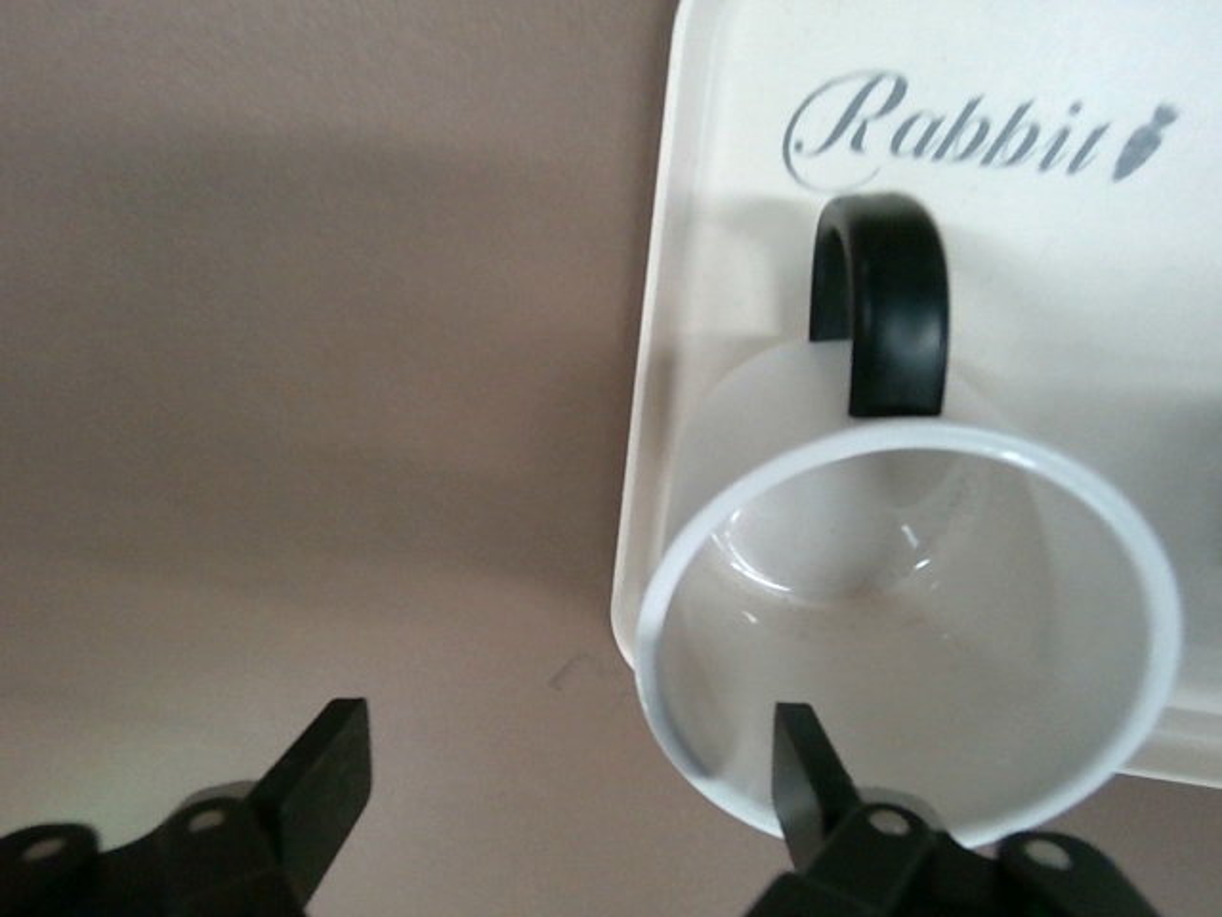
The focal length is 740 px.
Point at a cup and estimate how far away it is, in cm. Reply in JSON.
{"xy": [936, 581], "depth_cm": 21.2}
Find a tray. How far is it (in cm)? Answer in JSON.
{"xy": [1054, 128], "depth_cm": 17.1}
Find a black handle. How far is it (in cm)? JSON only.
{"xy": [881, 291], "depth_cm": 12.3}
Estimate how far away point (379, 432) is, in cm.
22.5
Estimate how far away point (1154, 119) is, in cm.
16.8
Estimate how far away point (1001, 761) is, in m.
0.147
